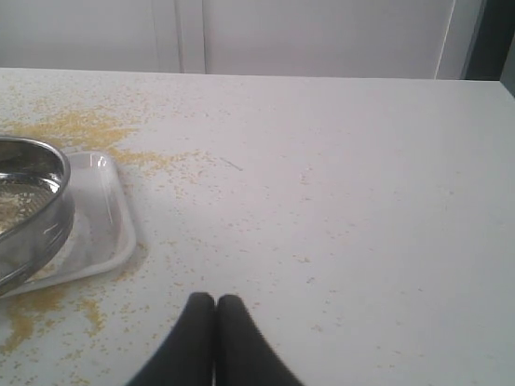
The straight-line distance between the gripper tips and the sieve at (21, 174) is 15.2 inches.
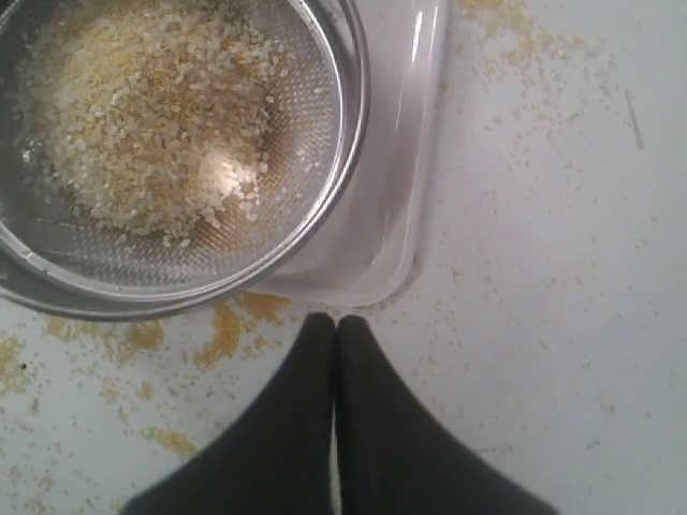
The straight-line distance between the gripper tips and the white tray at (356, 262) is 6.8 inches.
